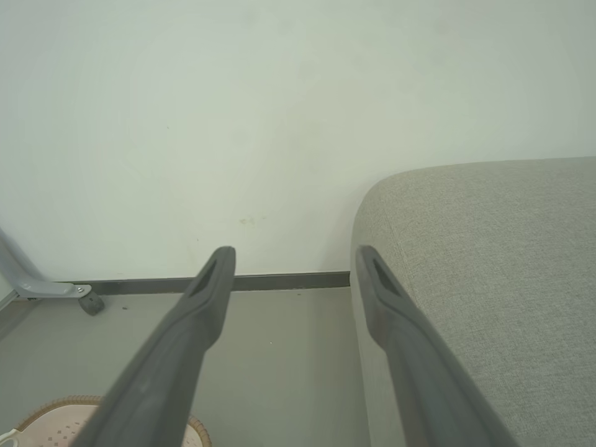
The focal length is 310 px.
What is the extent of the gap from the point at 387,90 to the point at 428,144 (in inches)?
4.85

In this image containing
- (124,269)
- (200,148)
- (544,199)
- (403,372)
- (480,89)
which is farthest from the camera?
(124,269)

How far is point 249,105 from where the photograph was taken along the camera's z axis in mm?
564

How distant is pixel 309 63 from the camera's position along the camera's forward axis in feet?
1.71

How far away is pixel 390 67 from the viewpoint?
1.674 feet

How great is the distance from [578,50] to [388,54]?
296mm

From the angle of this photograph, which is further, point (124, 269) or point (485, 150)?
point (124, 269)

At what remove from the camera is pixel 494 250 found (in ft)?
0.98

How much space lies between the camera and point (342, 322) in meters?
0.67

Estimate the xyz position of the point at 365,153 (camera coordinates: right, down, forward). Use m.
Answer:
(0.129, -0.131, 0.584)

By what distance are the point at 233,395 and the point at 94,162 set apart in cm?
55.2

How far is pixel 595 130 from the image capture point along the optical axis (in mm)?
514

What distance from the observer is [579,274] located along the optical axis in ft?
0.82

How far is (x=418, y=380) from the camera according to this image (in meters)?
0.06

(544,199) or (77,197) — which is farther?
(77,197)

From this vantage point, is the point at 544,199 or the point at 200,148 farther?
the point at 200,148

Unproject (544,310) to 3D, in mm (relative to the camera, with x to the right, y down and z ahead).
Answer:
(197, 69, 229)

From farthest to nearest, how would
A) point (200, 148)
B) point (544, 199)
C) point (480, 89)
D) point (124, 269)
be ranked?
point (124, 269), point (200, 148), point (480, 89), point (544, 199)

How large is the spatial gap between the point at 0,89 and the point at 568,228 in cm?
93.6

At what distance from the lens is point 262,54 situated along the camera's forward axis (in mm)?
521

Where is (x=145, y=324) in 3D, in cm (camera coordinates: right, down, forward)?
(-37.4, 24.8, 73.7)

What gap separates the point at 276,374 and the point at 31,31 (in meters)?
0.76

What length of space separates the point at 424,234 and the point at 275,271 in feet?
1.51
